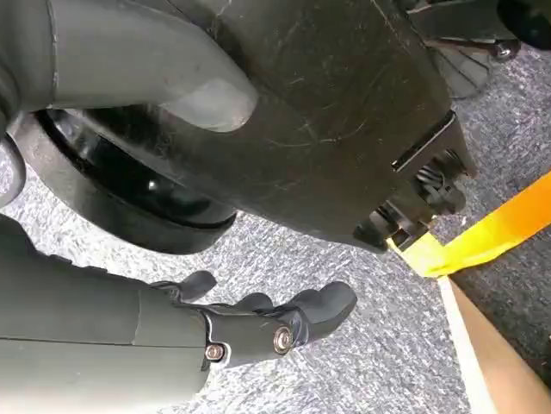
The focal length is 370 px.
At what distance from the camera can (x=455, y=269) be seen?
1.378 ft

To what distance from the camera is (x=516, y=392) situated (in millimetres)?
267

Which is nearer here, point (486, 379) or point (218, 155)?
point (218, 155)

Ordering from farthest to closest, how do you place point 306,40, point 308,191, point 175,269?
point 175,269, point 308,191, point 306,40

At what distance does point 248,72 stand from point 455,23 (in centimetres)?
22.3

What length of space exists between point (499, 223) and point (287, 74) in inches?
15.29

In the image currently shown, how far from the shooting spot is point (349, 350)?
18.35 inches

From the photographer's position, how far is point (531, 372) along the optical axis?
39.4 cm

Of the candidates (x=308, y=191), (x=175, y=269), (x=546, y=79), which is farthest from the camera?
(x=175, y=269)

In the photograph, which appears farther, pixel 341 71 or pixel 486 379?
pixel 486 379

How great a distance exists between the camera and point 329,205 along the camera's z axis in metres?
0.147

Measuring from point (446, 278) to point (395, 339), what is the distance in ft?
0.318

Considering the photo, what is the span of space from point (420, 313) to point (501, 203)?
150 millimetres

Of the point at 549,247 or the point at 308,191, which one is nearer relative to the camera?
the point at 308,191

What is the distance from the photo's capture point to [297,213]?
0.142 m

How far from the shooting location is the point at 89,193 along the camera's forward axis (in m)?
0.112

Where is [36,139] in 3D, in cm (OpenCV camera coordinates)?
(-7.4, -2.1, 11.1)

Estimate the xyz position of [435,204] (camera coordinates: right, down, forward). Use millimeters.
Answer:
(75, -1, 180)

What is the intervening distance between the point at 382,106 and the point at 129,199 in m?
0.085

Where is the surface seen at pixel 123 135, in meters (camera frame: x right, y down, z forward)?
(-0.042, -0.020, 0.100)

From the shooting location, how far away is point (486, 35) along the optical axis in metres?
0.241

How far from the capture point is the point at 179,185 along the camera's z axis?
4.64 inches

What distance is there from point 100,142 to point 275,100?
0.178 feet
